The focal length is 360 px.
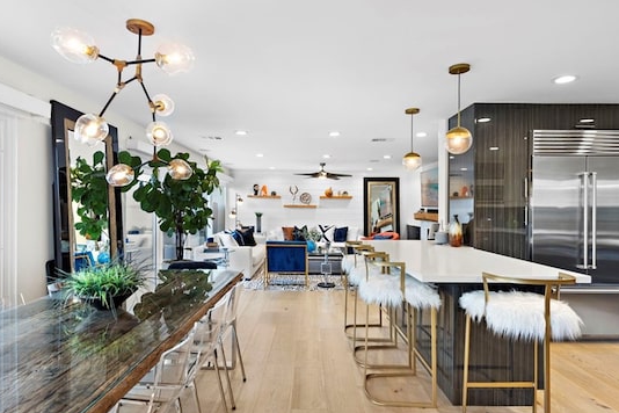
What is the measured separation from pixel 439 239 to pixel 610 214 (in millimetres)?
1644

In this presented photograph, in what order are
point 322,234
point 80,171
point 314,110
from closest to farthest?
1. point 80,171
2. point 314,110
3. point 322,234

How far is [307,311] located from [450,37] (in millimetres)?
3563

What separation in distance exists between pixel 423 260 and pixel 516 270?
25.6 inches

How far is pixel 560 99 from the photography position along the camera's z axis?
339 centimetres

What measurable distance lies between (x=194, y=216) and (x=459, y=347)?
2.57 meters

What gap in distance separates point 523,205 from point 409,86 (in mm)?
1740

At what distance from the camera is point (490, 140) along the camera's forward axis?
3.57 meters

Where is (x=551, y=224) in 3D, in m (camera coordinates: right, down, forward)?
(2.41, 0.18, 3.57)

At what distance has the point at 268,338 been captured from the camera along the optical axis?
3.67 m

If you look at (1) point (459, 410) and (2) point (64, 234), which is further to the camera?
(2) point (64, 234)

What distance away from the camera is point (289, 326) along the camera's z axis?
405cm

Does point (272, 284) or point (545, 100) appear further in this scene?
point (272, 284)

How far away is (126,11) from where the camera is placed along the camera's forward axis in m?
1.86

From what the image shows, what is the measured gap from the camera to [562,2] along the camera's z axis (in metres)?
1.79

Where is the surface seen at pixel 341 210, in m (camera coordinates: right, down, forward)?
(0.89, 0.12, 10.05)

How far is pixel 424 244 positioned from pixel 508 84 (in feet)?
6.05

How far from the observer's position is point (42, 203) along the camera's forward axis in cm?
287

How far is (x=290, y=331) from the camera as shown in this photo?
389cm

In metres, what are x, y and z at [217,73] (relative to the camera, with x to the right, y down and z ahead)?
(-0.70, -1.01, 2.74)

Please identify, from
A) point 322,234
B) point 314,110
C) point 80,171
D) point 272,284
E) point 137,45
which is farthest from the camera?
point 322,234

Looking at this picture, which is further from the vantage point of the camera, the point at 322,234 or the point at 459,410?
the point at 322,234

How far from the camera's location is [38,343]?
4.50ft
